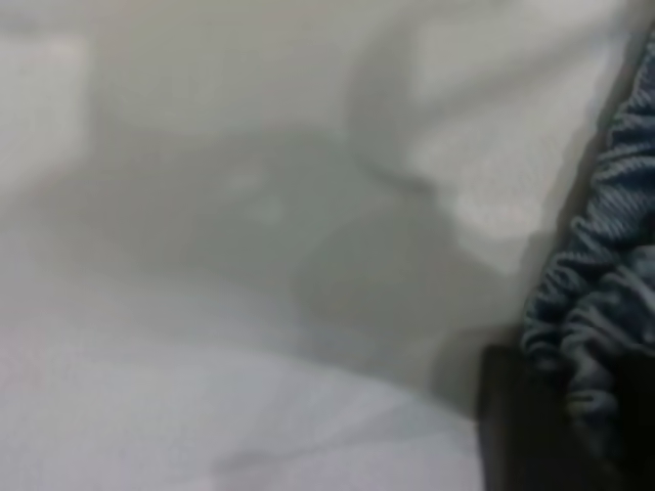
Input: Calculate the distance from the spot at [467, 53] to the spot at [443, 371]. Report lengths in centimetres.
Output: Approximately 6.4 cm.
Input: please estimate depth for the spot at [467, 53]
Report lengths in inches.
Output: Around 4.3 in.
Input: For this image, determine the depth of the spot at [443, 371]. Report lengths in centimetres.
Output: It's about 13.3 cm away.
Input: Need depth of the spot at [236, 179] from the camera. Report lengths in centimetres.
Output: Looks like 10.6 cm.
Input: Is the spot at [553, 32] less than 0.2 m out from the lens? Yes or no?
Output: Yes
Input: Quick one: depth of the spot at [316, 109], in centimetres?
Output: The depth is 10.6 cm.
